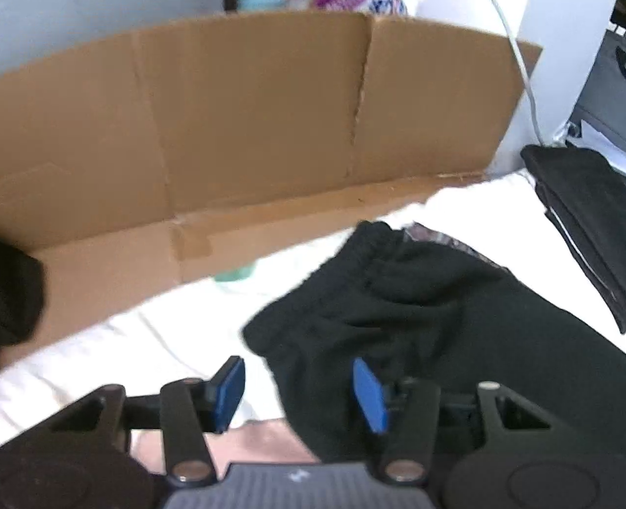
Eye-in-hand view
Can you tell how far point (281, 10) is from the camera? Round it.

It's 26 centimetres away.

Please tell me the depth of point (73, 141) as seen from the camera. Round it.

27 centimetres.

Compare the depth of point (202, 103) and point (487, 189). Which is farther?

Point (487, 189) is further away.

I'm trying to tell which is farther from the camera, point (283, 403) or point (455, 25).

That would be point (455, 25).

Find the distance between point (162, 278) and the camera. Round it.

It's about 34 centimetres away.

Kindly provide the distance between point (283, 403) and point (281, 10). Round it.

It's about 31 centimetres.

